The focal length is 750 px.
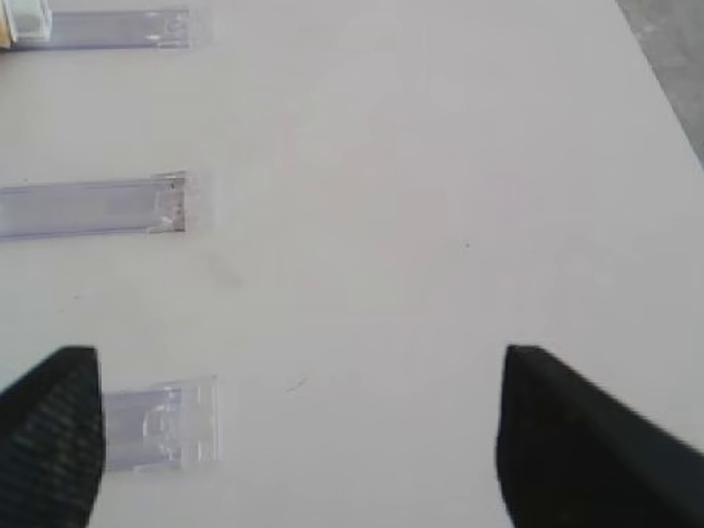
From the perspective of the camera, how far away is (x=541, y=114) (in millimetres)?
453

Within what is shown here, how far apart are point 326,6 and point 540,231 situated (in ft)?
0.715

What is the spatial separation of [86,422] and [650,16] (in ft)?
6.539

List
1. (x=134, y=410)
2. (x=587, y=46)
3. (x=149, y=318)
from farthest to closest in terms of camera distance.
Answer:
(x=587, y=46) → (x=149, y=318) → (x=134, y=410)

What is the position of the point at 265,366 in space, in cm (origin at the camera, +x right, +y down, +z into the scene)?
(-4.0, 4.7, 34.4)

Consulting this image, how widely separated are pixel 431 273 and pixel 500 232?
47 millimetres

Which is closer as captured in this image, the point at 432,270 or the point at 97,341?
the point at 97,341

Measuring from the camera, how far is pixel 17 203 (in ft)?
1.270

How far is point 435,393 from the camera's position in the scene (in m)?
0.343

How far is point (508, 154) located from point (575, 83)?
0.078m

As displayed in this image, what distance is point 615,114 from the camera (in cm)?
45.6

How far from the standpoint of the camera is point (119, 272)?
36.7cm

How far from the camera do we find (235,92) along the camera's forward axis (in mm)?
448

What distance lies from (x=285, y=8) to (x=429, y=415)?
0.982 ft

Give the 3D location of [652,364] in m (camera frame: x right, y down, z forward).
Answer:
(0.138, 0.046, 0.361)

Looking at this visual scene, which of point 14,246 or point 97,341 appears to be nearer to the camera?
point 97,341

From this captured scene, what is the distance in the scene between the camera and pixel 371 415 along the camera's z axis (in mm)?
334

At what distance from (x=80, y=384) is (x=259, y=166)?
31.5cm

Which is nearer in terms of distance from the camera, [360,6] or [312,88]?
[312,88]

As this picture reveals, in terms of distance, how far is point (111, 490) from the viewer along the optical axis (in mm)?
306

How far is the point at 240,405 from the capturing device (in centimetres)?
33.2

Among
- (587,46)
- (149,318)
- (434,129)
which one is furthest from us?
(587,46)

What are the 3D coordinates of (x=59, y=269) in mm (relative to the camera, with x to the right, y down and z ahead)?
(-146, 3, 366)
